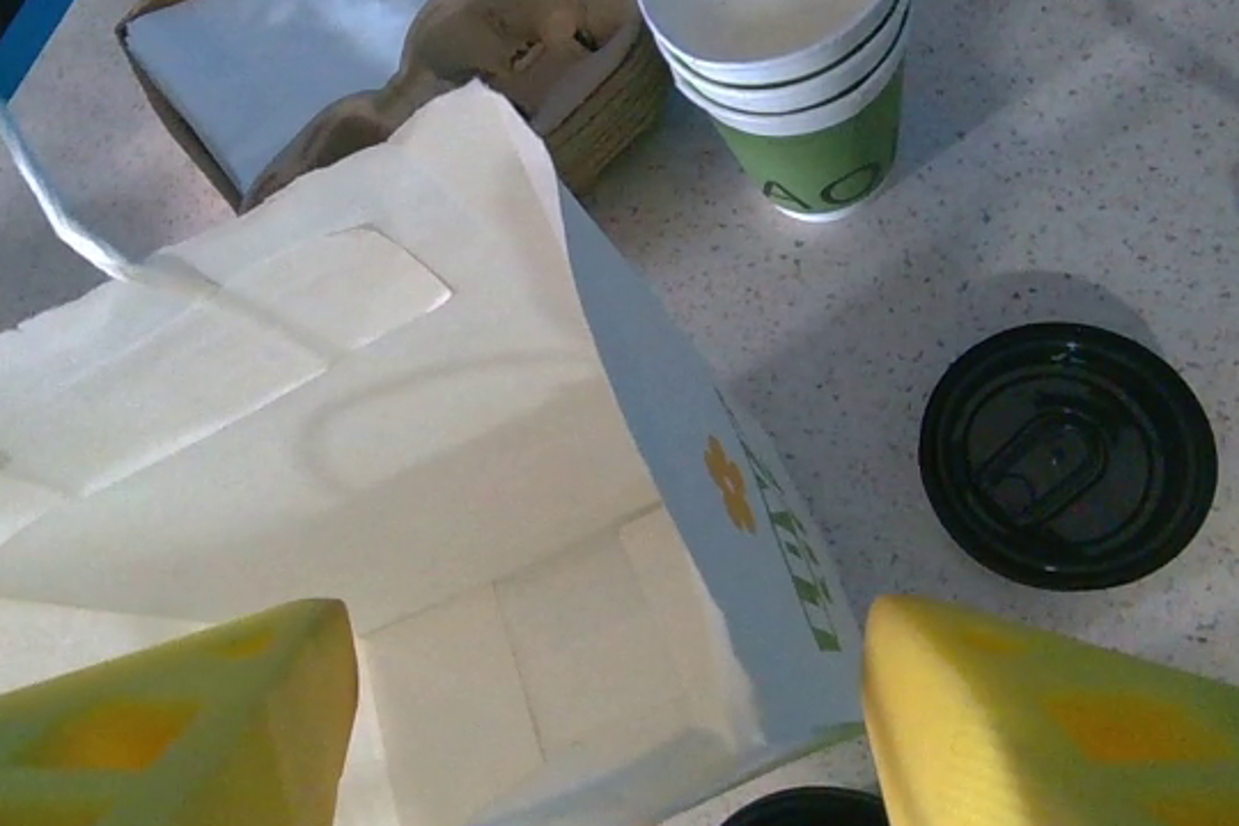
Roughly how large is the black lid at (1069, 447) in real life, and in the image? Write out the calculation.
True size ≈ 8.8 cm
Endpoints: (1069, 324), (1069, 588)
Apparent size = 588 - 324 = 264 px
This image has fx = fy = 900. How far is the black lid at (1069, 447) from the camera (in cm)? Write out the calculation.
Depth = focal length · true size / apparent size = 900 · 8.8 / 264 = 30.0 cm
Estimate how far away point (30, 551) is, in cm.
23.9
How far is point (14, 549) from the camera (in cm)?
23.6
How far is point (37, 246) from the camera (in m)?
0.596
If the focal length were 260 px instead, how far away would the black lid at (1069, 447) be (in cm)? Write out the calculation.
Depth = focal length · true size / apparent size = 260 · 8.8 / 264 = 8.7 cm
